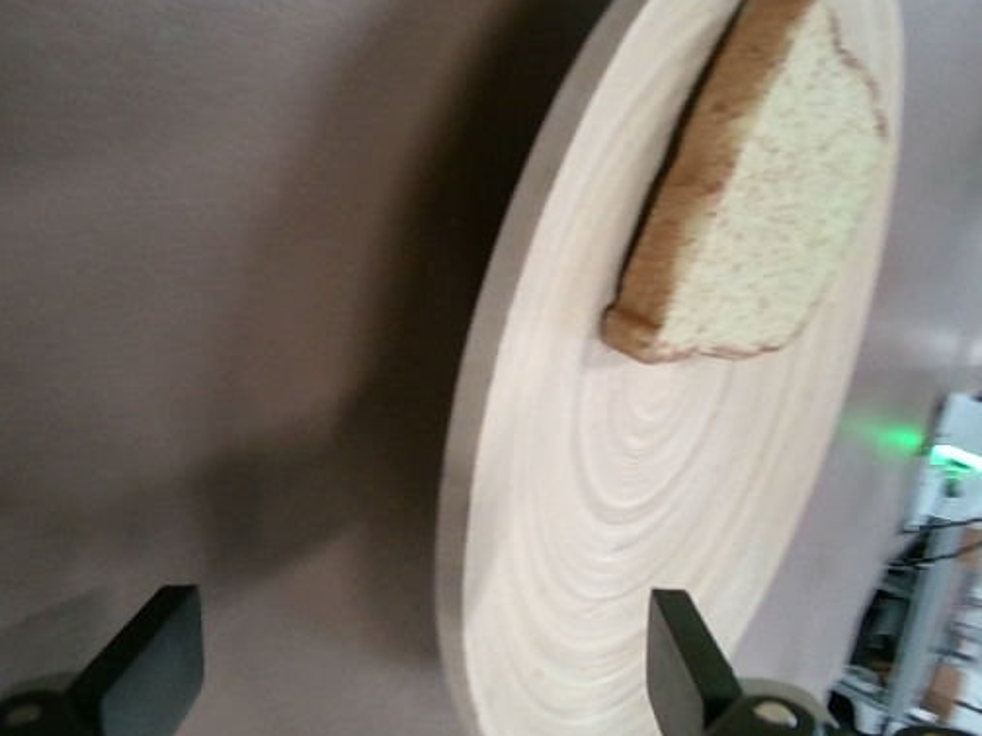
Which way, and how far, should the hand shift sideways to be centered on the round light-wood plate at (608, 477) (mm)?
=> Right by 58 mm.
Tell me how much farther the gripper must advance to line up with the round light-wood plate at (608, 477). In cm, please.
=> 10.6 cm.
